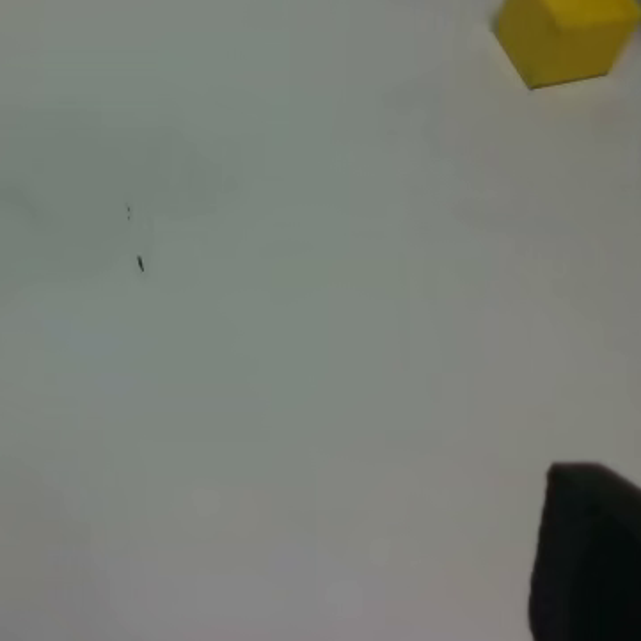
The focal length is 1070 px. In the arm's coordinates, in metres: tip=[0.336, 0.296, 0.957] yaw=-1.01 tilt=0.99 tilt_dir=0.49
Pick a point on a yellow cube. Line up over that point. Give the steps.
Yellow cube: at (570, 13)
Where the gripper would land: below the picture
Error right in the picture ≈ 0.185 m
Error up in the picture ≈ 0.278 m
Picture right, in the arm's axes = (cos(yaw), sin(yaw)) = (cos(-1.01), sin(-1.01)) = (0.532, -0.847)
Picture up, in the arm's axes = (-sin(yaw), cos(yaw)) = (0.847, 0.532)
Move = error right × picture right + error up × picture up = 0.185 × (0.532, -0.847) + 0.278 × (0.847, 0.532) = (0.334, -0.009) m
New position = tip + move = (0.336, 0.296) + (0.334, -0.009) = (0.670, 0.287) m
Length of the move = √(0.334² + (-0.009)²) = 0.334 m
Lined up to begin with (within 0.02 m)? 0.334 ≥ 0.02, so no
